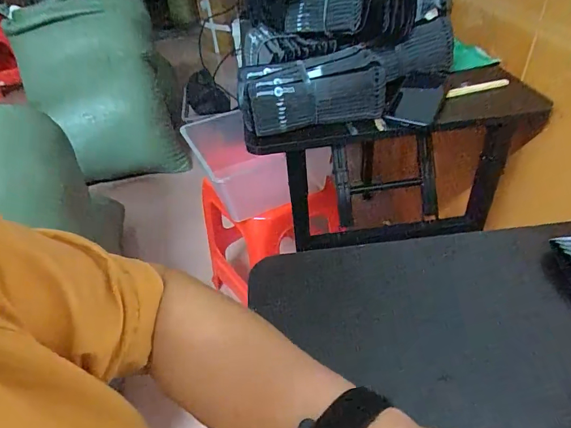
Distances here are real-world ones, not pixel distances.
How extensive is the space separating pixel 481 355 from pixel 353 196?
40.5 cm

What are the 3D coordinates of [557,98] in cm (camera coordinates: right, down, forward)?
(49.7, -21.2, 70.5)

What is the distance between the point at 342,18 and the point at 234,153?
563 millimetres

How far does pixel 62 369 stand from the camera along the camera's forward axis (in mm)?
201

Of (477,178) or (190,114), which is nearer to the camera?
(477,178)

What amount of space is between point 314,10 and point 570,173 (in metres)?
0.63

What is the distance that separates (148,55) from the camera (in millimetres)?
1543

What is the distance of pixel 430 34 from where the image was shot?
660mm

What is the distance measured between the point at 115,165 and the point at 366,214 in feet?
5.20

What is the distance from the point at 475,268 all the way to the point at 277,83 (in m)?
0.35

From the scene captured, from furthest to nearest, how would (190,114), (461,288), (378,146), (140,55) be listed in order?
(140,55) → (190,114) → (378,146) → (461,288)

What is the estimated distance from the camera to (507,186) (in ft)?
2.75

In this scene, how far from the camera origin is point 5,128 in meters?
1.04

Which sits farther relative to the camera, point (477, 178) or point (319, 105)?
point (477, 178)

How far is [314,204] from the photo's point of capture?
929mm

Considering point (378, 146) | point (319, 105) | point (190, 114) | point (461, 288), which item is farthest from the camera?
point (190, 114)

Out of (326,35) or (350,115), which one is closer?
(350,115)

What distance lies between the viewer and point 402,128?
0.60 meters

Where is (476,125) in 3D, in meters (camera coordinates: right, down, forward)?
(0.303, -0.140, 0.612)

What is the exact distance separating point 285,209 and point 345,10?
411 millimetres

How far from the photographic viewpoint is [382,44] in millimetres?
625

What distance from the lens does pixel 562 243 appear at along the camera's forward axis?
35.6 cm

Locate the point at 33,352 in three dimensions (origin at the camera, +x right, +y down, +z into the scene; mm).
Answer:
(-127, 70, 194)
